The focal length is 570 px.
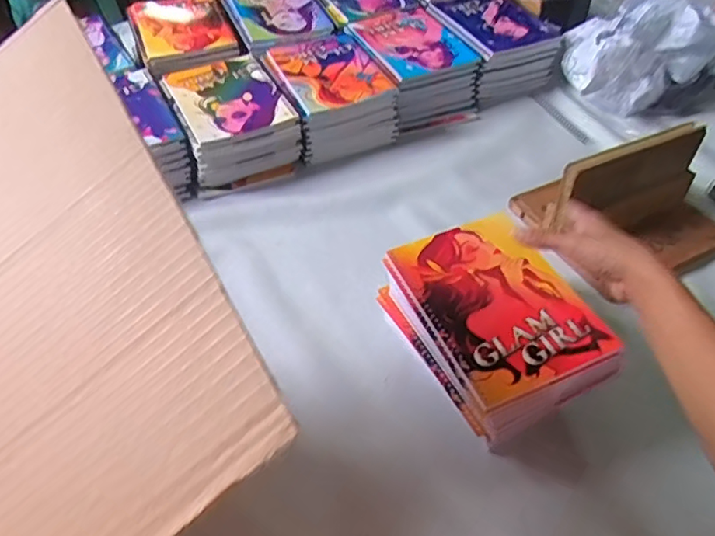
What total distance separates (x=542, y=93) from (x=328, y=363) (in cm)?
63.3

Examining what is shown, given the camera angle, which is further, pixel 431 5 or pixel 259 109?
pixel 431 5

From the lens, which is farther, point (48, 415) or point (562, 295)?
point (562, 295)

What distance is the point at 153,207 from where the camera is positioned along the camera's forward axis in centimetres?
28.1

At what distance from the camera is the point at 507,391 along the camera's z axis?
19.34 inches

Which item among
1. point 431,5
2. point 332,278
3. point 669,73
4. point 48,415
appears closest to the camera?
point 48,415

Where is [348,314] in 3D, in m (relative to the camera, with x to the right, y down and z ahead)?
(-0.011, 0.055, 0.680)

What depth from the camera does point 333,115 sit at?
2.691ft

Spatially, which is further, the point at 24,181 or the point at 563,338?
the point at 563,338

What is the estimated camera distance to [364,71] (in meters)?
0.876

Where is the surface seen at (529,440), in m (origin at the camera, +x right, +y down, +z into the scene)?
(0.173, 0.174, 0.572)

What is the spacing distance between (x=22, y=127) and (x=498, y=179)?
66.6 cm

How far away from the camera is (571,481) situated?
0.544 m

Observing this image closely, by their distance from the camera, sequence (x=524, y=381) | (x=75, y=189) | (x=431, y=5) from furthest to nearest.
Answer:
(x=431, y=5) → (x=524, y=381) → (x=75, y=189)

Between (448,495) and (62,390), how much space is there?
1.308 feet

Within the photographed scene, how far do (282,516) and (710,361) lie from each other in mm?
378

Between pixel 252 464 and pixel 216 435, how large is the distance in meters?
0.021

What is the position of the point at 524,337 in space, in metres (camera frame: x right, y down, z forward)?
(0.154, 0.064, 0.523)

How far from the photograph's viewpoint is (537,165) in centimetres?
88.9

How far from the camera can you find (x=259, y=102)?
0.823 m

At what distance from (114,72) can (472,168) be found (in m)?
0.564

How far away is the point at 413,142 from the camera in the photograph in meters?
0.905

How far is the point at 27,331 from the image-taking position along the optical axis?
27.7cm
